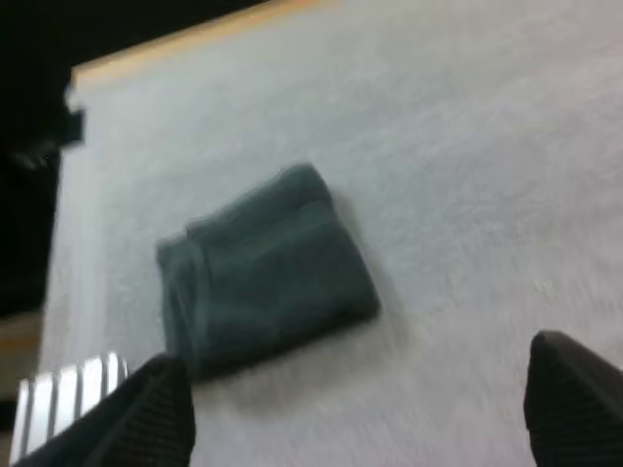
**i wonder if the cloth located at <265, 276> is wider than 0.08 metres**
yes

